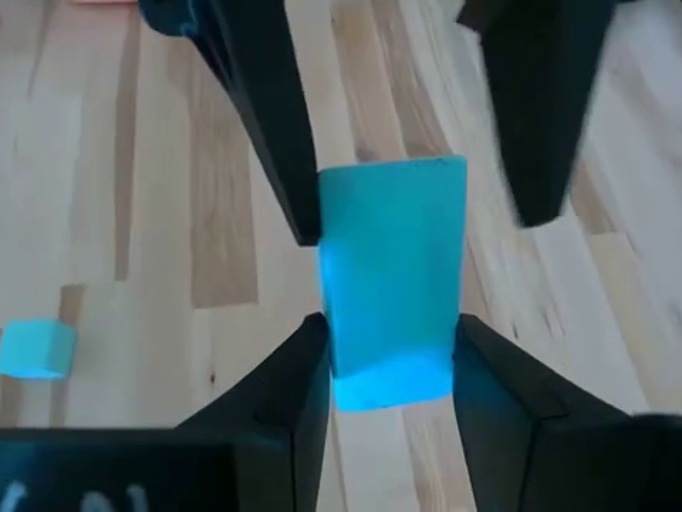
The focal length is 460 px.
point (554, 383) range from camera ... 7 centimeters
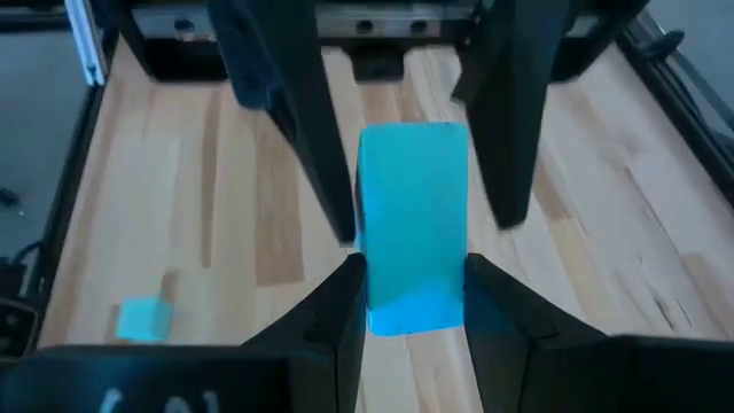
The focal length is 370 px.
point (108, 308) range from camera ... 34 centimeters
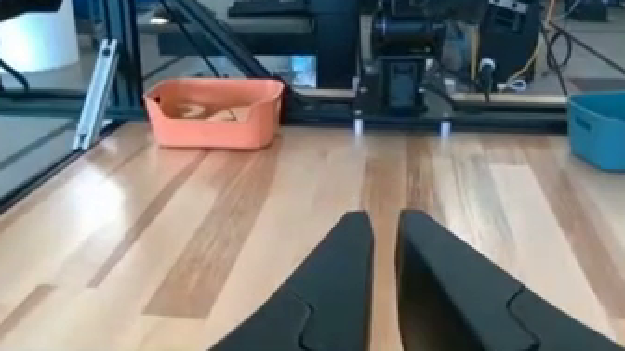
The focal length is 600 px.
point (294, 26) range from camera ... 114 centimeters
